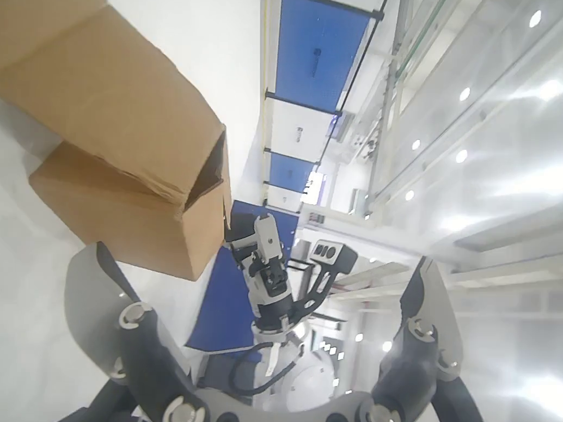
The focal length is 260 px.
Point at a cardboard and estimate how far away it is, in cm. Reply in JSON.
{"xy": [180, 168], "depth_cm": 12.9}
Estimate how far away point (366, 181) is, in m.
6.747
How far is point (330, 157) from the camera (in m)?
6.822
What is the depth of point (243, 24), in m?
0.385
